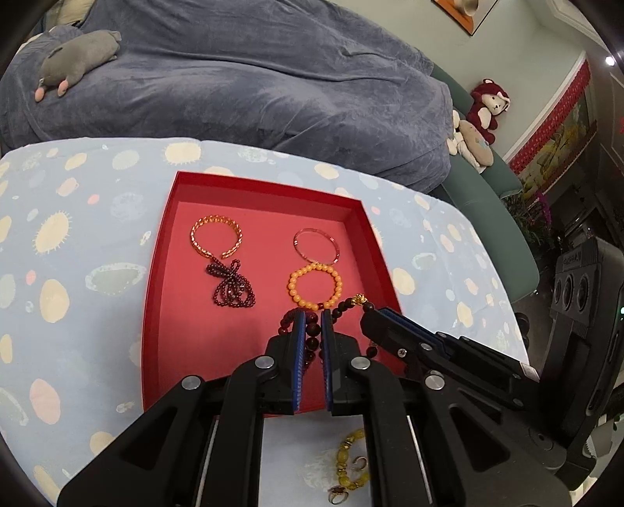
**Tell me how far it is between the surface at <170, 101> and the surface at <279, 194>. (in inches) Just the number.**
23.9

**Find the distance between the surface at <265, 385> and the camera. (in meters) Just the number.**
0.071

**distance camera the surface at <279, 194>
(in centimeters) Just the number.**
28.7

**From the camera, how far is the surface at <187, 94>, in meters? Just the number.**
0.546

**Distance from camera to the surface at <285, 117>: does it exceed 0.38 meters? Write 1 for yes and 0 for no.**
1

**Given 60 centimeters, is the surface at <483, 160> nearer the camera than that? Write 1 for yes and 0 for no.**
0

